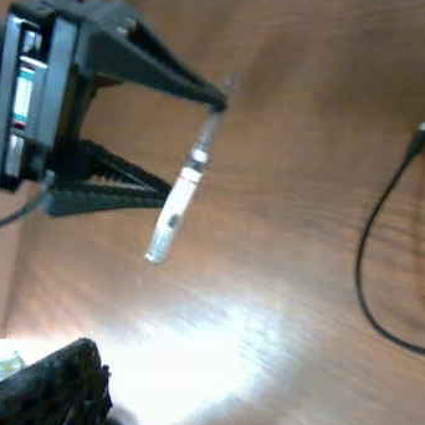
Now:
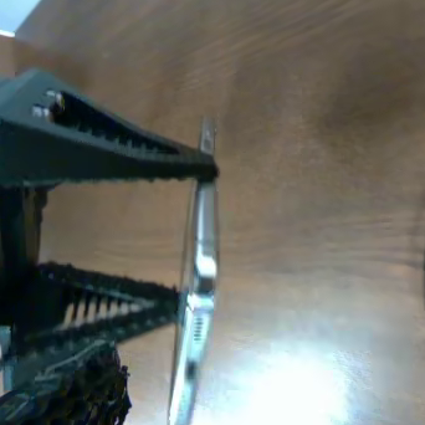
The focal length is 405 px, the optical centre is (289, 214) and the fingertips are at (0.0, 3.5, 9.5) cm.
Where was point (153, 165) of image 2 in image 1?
[184, 88]
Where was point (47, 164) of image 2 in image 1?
[118, 65]
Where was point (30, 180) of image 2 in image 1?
[104, 73]
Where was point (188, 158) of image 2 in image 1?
[208, 91]
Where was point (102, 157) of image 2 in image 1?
[153, 72]
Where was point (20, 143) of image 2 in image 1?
[106, 47]
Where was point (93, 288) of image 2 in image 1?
[115, 167]
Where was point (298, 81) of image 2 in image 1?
[316, 65]
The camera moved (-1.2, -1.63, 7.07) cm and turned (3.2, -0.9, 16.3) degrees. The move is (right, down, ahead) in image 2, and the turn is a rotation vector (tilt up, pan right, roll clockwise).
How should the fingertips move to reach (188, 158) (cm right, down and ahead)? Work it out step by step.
Same point in image 1: (208, 91)
Lens distortion: too large to triangulate
Estimated depth ≈ 15.9 cm
Right of the camera = (x − centre x) × depth ÷ focal length = (188 − 289) × 15.9 ÷ 405 = -4.0 cm
Down from the camera = (y − centre y) × depth ÷ focal length = (158 − 214) × 15.9 ÷ 405 = -2.2 cm
Offset = (right, down, depth) − fingertips = (-4.0, -2.2, 15.9) − (0.0, 3.5, 9.5) = (-4.0, -5.7, 6.4) cm
Between the fingers? no
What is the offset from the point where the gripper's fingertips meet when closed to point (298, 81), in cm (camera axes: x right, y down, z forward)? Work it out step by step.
Same point in image 1: (316, 65)
Lens distortion: small
Without the rotation = (316, 65) rotated by (-3.2, 0.9, -16.3) degrees = (283, 87)
Disparity in x = 283 − 298 = -15 px
Pixels from centre = 283 − 289 = -6 px
Depth = (focal length × move right − pixels from centre × move ahead) ÷ disparity = (405 × (-1.2) − (-6) × 7.07) ÷ (-15) = (-486 − (-42.42)) ÷ (-15) = -443.58 ÷ (-15) = 29.6 cm
Right of the camera = (x − centre x) × depth ÷ focal length = (298 − 289) × 29.6 ÷ 405 = 0.7 cm
Down from the camera = (y − centre y) × depth ÷ focal length = (81 − 214) × 29.6 ÷ 405 = -9.7 cm
Offset = (right, down, depth) − fingertips = (0.7, -9.7, 29.6) − (0.0, 3.5, 9.5) = (0.7, -13.2, 20.1) cm
Between the fingers? no
